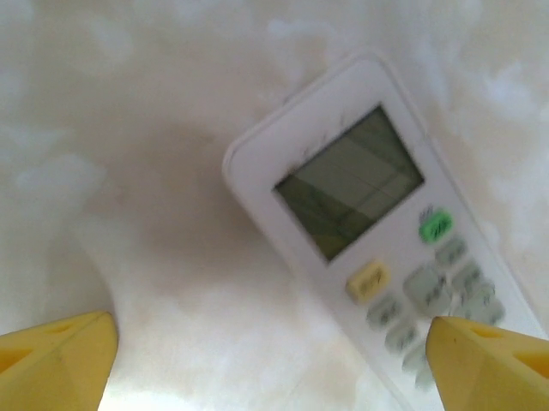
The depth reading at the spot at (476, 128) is 11.6 centimeters.
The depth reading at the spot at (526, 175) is 12.3 centimeters.
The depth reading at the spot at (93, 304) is 9.4 centimeters.
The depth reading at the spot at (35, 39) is 8.4 centimeters.
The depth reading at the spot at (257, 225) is 10.2 centimeters.
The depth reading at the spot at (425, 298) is 11.9 centimeters.
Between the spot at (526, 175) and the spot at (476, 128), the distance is 2.8 centimeters.
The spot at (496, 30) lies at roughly 11.3 centimeters from the camera.
